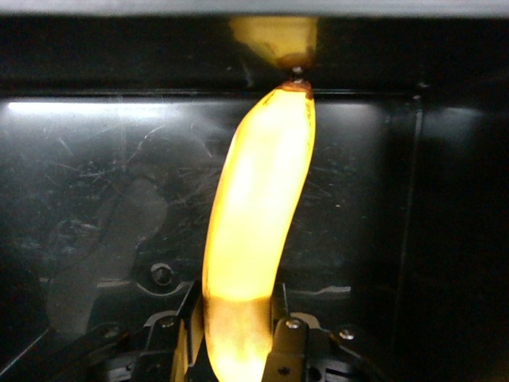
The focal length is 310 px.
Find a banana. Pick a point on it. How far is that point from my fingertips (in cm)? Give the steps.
Where the fingertips would meet: pixel (237, 311), depth ≈ 16.4 cm
Banana: pixel (264, 174), depth ≈ 12.4 cm
Ahead = object depth - fingertip depth = 12.4 - 16.4 = -4.0 cm
Right of the fingertips ≈ 1.3 cm
Down from the fingertips ≈ -7.0 cm
Distance = √(ahead² + right² + down²) = √((-4.0)² + 1.3² + (-7.0)²) = 8.2 cm
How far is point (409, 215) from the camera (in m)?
0.18
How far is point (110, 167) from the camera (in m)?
0.18
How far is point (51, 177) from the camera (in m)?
0.18
